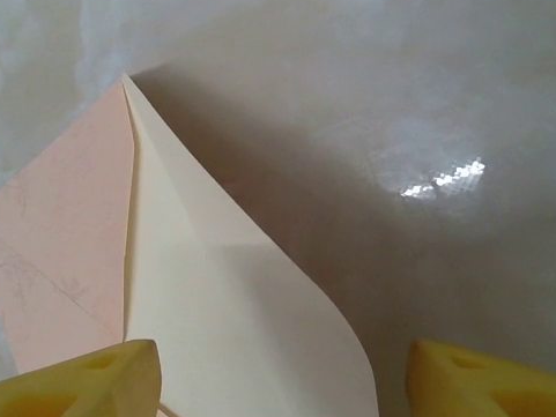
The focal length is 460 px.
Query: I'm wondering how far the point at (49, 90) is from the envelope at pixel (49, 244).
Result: 5.4 cm.
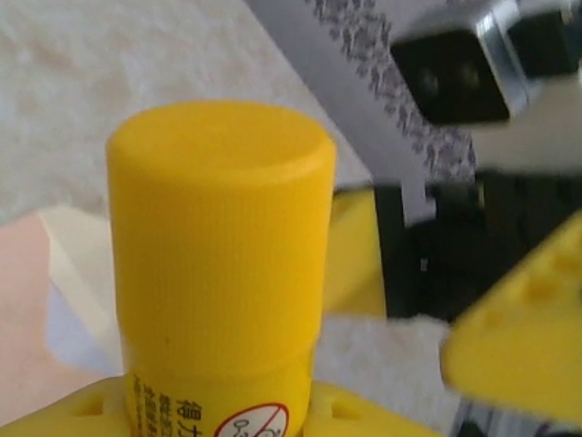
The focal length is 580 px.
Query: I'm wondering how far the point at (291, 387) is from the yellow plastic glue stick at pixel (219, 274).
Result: 2.0 cm.
